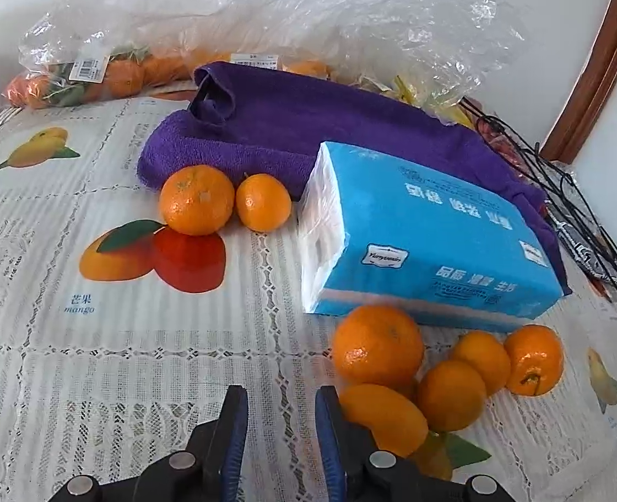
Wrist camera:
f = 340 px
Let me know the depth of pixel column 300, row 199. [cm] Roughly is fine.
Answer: 22
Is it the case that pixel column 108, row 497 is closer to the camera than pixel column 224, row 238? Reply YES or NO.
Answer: YES.
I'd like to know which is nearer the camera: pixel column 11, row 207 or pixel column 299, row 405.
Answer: pixel column 299, row 405
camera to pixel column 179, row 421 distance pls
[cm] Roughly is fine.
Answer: 12
